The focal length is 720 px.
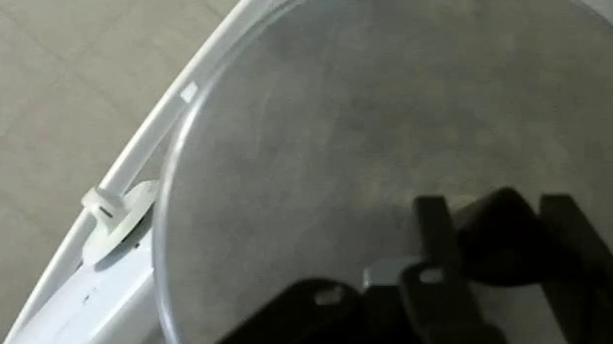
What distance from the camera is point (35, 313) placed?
1.514 ft

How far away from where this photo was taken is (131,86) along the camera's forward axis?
4.033 feet

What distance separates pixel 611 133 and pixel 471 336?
0.335 feet

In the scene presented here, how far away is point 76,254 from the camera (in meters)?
0.459

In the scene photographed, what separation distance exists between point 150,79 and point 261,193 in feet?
3.608

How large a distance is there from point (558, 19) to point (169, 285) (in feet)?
0.385

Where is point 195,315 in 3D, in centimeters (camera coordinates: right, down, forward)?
(-2.5, 3.3, 17.0)

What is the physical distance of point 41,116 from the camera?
1.213 m

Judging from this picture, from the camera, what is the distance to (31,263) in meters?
1.233

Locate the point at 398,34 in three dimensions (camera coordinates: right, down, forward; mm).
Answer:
(23, -34, 179)

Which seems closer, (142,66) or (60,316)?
(60,316)

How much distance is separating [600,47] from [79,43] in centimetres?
113.3

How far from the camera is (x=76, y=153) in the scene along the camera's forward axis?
1226 millimetres

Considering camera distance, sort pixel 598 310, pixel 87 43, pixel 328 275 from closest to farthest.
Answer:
pixel 598 310, pixel 328 275, pixel 87 43

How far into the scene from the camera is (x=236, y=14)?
0.477 m

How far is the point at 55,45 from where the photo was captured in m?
1.204

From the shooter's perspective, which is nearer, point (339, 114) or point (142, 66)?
point (339, 114)

